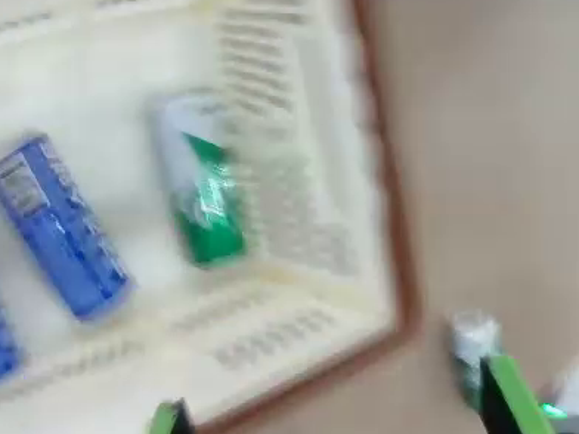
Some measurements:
Check: the surface at column 172, row 33 nearer than 20 centimetres to camera?
1: Yes 2: No
Answer: 2
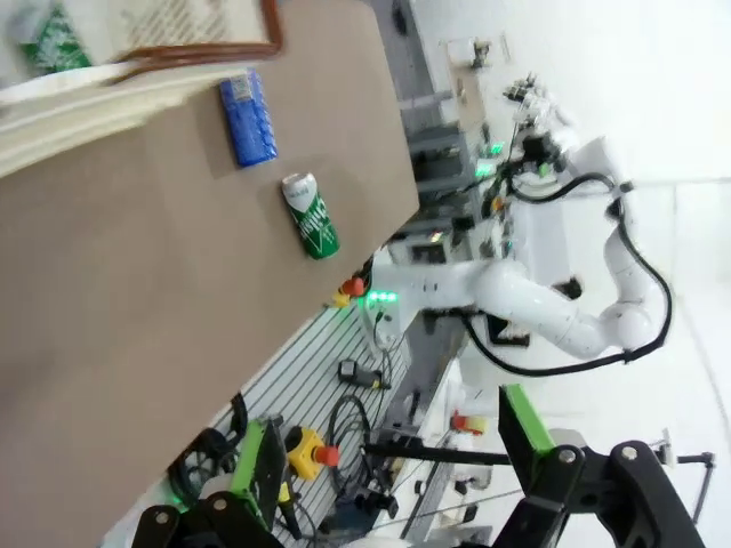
Check: the surface at column 452, row 232 nearer than 900 centimetres to camera?
1: No 2: Yes
Answer: 2
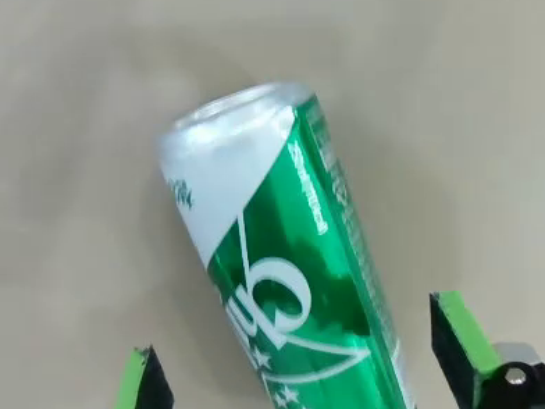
Check: the surface at column 476, row 52 nearer than 44 centimetres to camera?
1: Yes 2: No
Answer: 1
